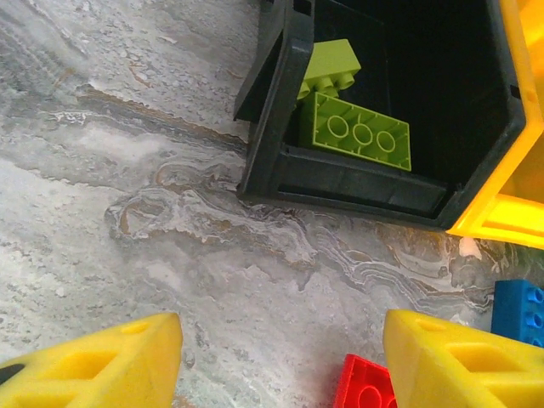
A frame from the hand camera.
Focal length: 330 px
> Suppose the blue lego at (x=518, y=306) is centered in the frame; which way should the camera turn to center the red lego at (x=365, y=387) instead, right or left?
left
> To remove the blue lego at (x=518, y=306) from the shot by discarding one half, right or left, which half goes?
right
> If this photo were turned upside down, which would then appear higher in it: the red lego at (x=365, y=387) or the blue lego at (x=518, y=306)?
the red lego
